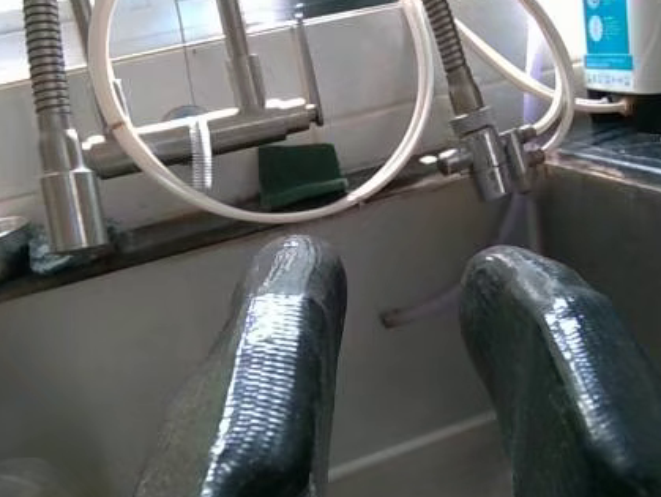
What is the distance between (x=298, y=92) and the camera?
0.486 m

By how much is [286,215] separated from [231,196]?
0.073 meters

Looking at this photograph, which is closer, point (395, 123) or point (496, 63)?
point (496, 63)

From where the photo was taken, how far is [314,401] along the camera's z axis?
63 mm

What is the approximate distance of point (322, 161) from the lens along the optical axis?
510 millimetres

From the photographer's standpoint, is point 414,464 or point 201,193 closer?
point 201,193

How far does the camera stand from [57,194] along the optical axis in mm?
261

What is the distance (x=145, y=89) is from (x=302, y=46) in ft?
0.408

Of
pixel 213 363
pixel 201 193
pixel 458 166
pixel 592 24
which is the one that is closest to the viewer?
pixel 213 363

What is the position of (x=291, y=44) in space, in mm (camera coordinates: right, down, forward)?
(-30, -157, 484)

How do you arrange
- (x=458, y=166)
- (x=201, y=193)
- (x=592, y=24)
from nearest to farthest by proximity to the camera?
(x=458, y=166), (x=201, y=193), (x=592, y=24)

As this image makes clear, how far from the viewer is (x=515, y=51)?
0.516 m

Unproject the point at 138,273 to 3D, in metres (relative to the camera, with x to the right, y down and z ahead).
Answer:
(-0.133, 0.017, 0.449)

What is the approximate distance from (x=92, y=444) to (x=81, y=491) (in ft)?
0.110

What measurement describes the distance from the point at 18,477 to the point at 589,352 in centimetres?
42.5

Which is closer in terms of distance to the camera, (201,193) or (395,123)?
(201,193)

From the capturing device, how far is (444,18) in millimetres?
348

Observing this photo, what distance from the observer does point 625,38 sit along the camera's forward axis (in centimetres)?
44.9

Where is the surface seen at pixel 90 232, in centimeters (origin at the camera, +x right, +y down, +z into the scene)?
(-9.9, -0.7, 26.7)

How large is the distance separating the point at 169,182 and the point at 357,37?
0.647 ft

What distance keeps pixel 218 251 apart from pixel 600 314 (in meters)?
0.404

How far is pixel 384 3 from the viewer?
20.76 inches

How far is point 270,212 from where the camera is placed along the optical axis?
464mm
